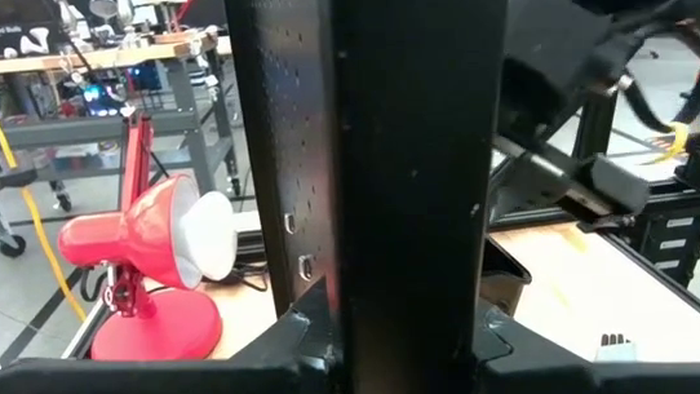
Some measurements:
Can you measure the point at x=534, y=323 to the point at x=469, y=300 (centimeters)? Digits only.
45.0

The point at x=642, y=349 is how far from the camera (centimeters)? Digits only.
40.7

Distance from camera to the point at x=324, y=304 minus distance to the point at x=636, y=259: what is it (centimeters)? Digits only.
-45.2

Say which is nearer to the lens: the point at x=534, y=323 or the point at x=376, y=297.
point at x=376, y=297

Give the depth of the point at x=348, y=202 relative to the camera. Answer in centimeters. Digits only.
5.6

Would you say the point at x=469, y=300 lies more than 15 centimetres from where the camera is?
no

